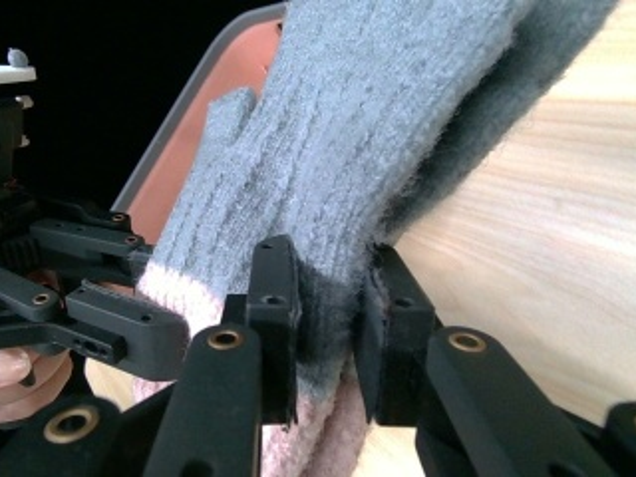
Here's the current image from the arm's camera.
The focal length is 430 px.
<question>Could you estimate how far point column 372, row 108 is from the camera?
A: 15 millimetres B: 50 millimetres C: 27 millimetres D: 93 millimetres</question>
<answer>D</answer>
<question>Find the distance between point column 593, row 217 and point column 195, row 146.
A: 533 millimetres B: 310 millimetres C: 181 millimetres D: 917 millimetres</question>
<answer>B</answer>
<question>Could you estimate how far point column 195, row 146 is from the camera?
A: 394 millimetres B: 137 millimetres C: 232 millimetres</question>
<answer>A</answer>
<question>Camera distance of point column 593, row 217?
A: 225 millimetres B: 119 millimetres C: 424 millimetres</question>
<answer>A</answer>
<question>Which one's further back, point column 22, row 418 or point column 229, row 279?
A: point column 22, row 418 B: point column 229, row 279</question>
<answer>A</answer>
<question>How far is point column 499, row 205 from me, looking through this camera?
A: 256 millimetres B: 138 millimetres C: 882 millimetres D: 475 millimetres</question>
<answer>A</answer>
